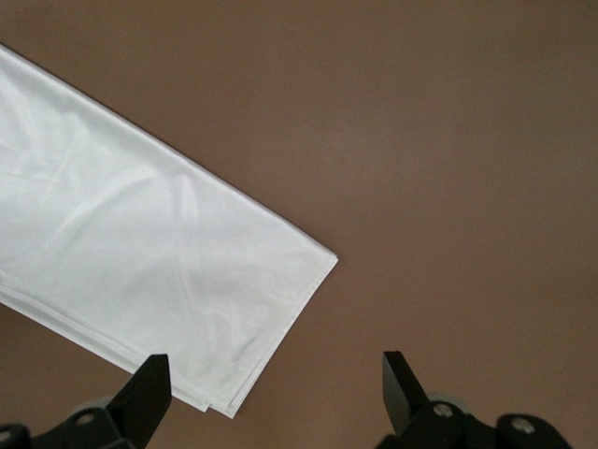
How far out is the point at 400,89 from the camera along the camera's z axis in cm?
58.3

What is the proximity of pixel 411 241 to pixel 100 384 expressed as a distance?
1.909 feet

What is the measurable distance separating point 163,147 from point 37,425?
20.55 inches

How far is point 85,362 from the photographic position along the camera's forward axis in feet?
1.985

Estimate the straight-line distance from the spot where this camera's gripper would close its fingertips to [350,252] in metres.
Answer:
0.454

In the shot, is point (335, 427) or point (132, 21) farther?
point (335, 427)

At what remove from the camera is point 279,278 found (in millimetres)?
603

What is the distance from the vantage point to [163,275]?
59.3cm

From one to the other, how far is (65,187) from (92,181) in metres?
0.043

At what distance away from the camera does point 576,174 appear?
1.994 feet

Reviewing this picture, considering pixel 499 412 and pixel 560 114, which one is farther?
pixel 499 412

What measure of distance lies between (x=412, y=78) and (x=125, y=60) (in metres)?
0.455

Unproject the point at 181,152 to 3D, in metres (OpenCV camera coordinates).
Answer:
(-0.191, -0.117, 0.578)

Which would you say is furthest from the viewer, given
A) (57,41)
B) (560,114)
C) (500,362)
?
(500,362)

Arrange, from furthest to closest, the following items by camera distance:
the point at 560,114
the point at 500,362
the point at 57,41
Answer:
the point at 500,362
the point at 560,114
the point at 57,41

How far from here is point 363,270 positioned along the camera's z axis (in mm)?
611

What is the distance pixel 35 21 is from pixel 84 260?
0.373 m

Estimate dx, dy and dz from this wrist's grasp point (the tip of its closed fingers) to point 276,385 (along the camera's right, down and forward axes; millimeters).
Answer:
(-33, 218, 463)

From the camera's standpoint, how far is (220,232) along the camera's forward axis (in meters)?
0.590

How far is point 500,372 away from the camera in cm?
64.1

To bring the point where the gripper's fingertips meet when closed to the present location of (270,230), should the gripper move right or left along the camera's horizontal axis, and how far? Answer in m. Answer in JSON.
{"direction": "left", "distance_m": 0.039}

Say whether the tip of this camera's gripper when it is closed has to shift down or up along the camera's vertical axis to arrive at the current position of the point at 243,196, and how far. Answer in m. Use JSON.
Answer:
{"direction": "up", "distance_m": 0.107}

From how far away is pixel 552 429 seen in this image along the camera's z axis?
0.095 meters

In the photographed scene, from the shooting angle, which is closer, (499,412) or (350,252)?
(350,252)

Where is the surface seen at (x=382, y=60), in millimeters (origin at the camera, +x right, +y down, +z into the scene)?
(131, -266, 577)

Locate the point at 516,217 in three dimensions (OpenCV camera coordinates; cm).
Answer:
(36.7, -1.4, 61.2)

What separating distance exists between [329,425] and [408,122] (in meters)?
0.541
